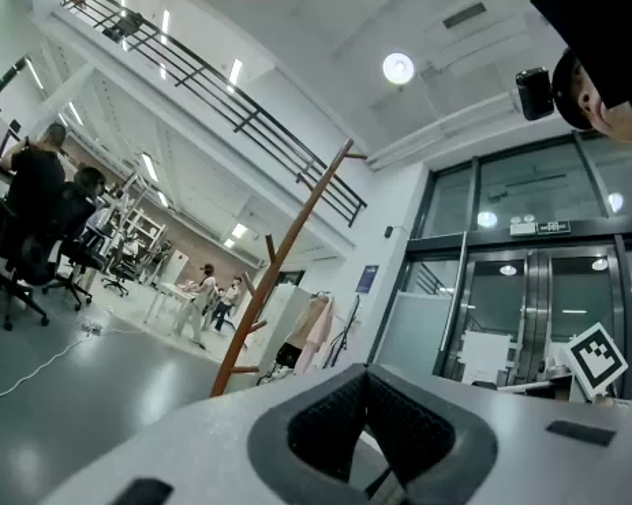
Question: Can you tell how far the spot at pixel [269, 183] is from the camera?
Answer: 3.27 m

Question: Which is the more distant of the spot at pixel [477, 131] and the spot at pixel [190, 246]?
Answer: the spot at pixel [190, 246]

Question: closer one? the spot at pixel [213, 171] / the spot at pixel [490, 209]
Answer: the spot at pixel [490, 209]

Question: What's the camera's distance to the spot at pixel [513, 182]?
Answer: 2.11 m

Question: Estimate how far from the lens the spot at pixel [261, 356] is.
Answer: 3.42 m

Question: Give me the direct distance from the spot at pixel [513, 182] to the spot at pixel [213, 171].
Answer: 5.18 m

Question: How far is the spot at pixel [190, 246] located from the spot at pixel [477, 131]?
Answer: 8.85 m

Question: What's the straight distance from the spot at pixel [261, 356] over to the spot at pixel [490, 209]?
Answer: 4.43 m

